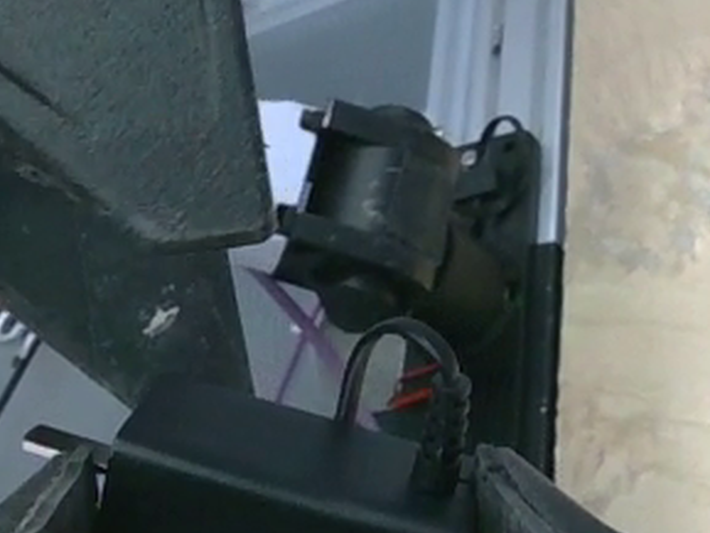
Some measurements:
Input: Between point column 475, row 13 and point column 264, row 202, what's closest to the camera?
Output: Pretty sure it's point column 264, row 202.
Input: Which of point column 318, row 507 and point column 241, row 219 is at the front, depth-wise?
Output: That's point column 241, row 219.
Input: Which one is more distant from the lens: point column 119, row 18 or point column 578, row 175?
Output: Point column 578, row 175 is more distant.
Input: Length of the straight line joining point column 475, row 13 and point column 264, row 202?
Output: Approximately 57.3 cm.
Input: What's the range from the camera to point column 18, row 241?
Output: That's 18.7 cm.
